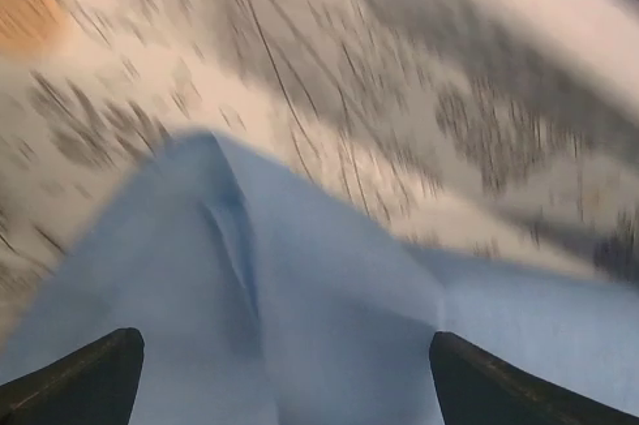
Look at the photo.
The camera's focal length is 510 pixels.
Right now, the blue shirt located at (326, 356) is 4.0 cm from the gripper tips.
